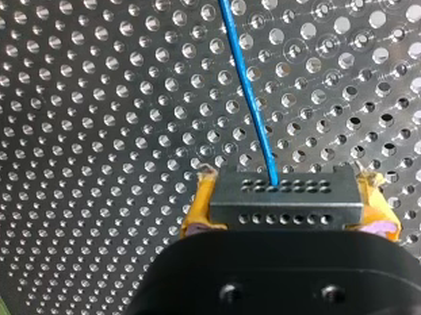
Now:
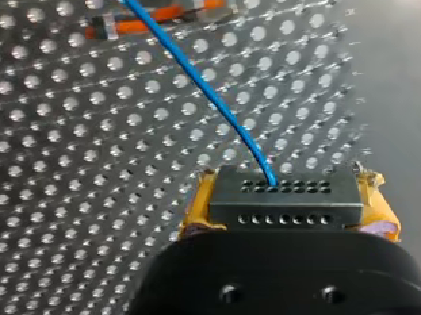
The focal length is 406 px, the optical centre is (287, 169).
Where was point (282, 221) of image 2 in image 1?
moved
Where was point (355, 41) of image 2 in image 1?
out of view
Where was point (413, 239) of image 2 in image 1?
out of view
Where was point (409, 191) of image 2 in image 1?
out of view
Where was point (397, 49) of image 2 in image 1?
out of view
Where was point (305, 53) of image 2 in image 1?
out of view
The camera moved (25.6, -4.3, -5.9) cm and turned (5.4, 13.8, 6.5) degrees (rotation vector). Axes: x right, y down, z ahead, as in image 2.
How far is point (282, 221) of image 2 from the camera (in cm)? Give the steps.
Match in image 1: it moved, so can't triangulate
Depth: about 11.4 cm
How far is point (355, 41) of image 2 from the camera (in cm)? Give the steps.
Match in image 1: out of view, so can't triangulate
Depth: about 30.2 cm
